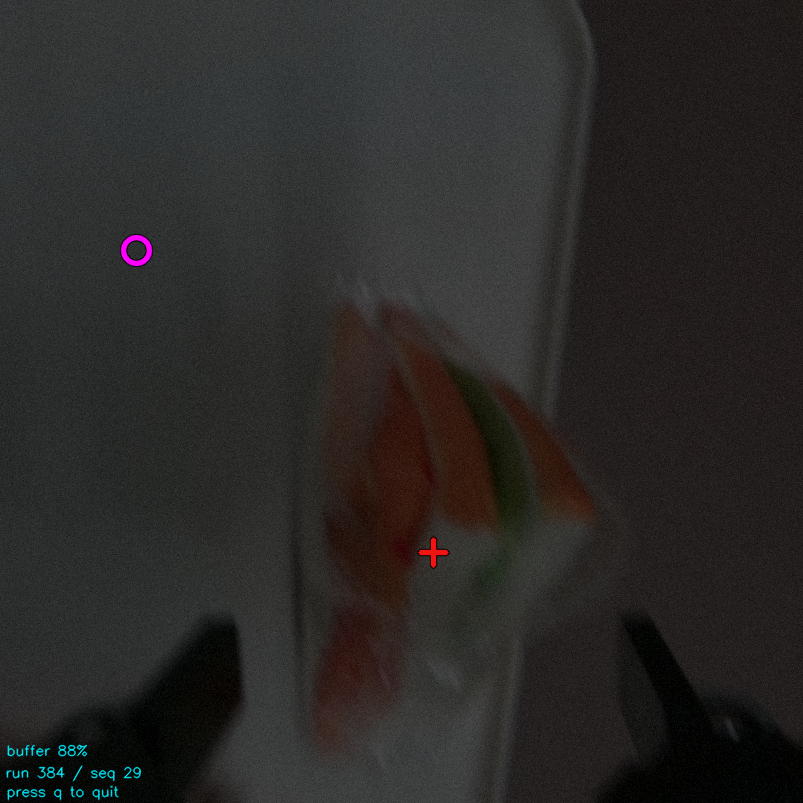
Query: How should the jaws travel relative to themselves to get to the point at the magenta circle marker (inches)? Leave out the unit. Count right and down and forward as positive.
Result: [-3.8, -3.7, 2.1]
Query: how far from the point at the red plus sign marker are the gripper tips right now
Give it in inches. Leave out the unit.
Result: 1.5
